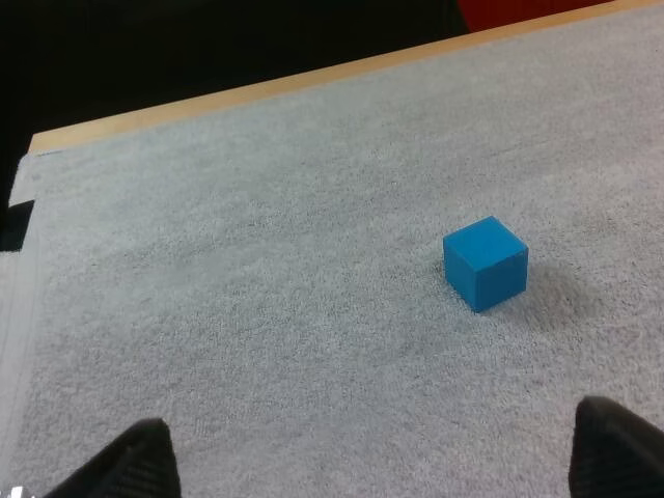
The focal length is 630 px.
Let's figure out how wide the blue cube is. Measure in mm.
about 58 millimeters
